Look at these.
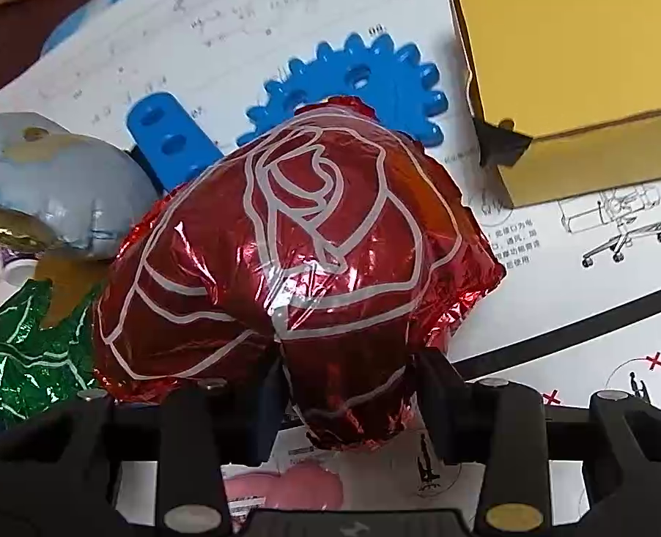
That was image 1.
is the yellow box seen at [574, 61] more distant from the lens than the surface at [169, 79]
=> no
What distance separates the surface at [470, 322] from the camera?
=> approximately 23.4 cm
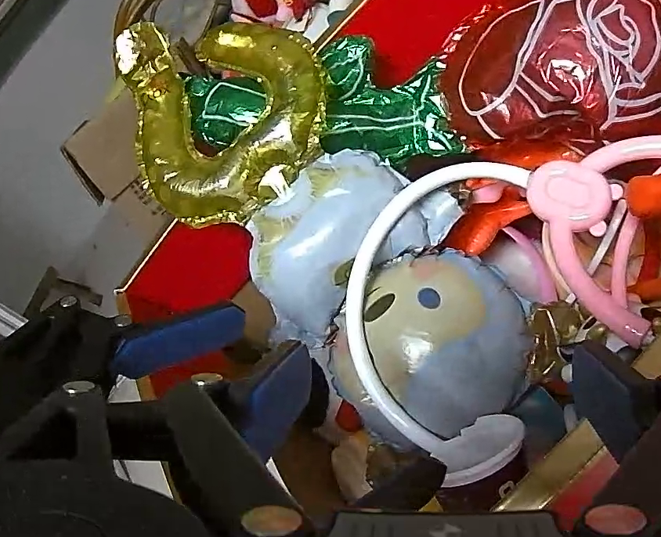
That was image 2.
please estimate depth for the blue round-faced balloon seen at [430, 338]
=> approximately 26.2 cm
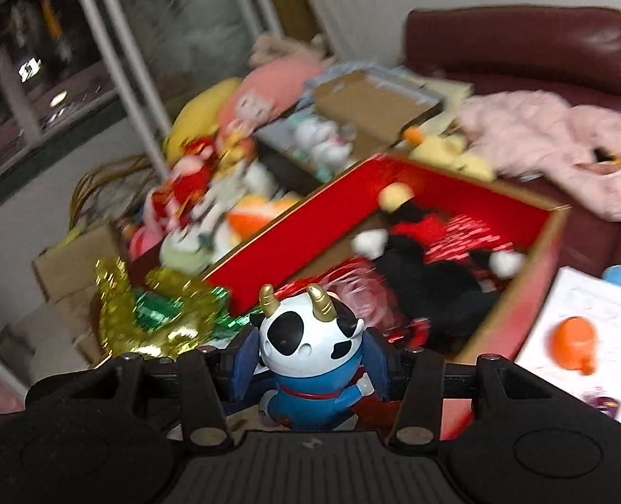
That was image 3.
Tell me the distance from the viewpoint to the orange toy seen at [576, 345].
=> approximately 33.3 cm
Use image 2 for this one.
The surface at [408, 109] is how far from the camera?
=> approximately 32.4 cm
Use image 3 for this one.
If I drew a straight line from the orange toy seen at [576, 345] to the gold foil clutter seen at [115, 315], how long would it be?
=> approximately 53.5 cm
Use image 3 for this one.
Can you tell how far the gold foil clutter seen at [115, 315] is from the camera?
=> approximately 32.3 cm
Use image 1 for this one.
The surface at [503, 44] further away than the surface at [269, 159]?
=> yes
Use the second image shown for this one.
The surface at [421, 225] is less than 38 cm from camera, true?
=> yes
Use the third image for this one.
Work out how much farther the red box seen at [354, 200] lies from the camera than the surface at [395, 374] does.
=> approximately 36.0 cm
